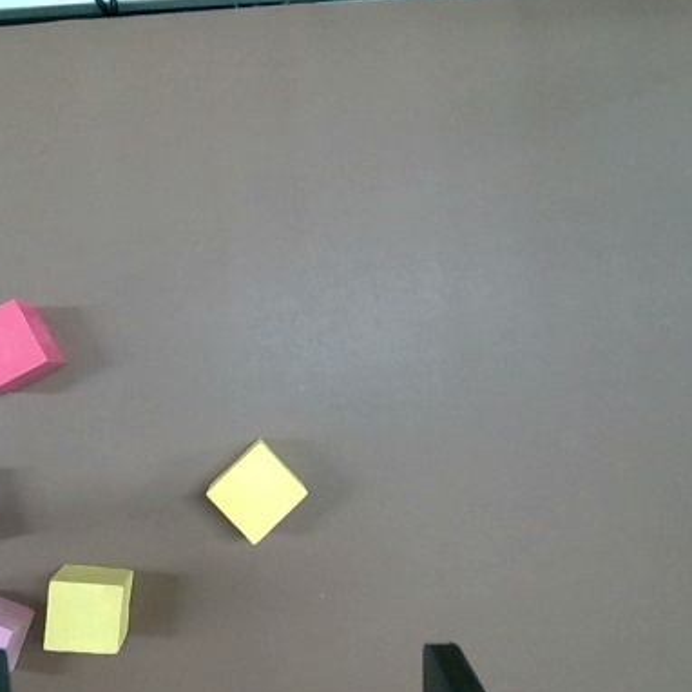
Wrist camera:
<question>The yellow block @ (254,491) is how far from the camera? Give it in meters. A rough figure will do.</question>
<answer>0.59 m or so.</answer>
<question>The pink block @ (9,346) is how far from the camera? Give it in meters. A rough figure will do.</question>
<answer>0.58 m or so.</answer>
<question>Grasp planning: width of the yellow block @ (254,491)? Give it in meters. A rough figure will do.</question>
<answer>Around 0.07 m across.</answer>
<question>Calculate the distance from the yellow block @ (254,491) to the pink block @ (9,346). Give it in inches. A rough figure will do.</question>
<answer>Just about 9 in.</answer>
